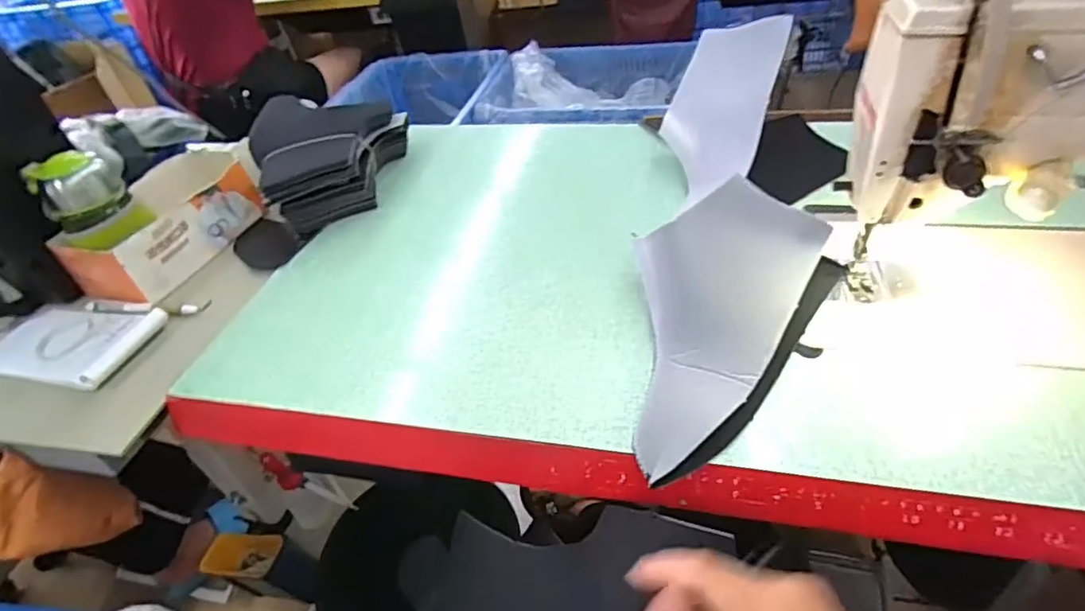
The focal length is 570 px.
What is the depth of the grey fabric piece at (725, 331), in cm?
45.4
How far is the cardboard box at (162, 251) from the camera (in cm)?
64.7
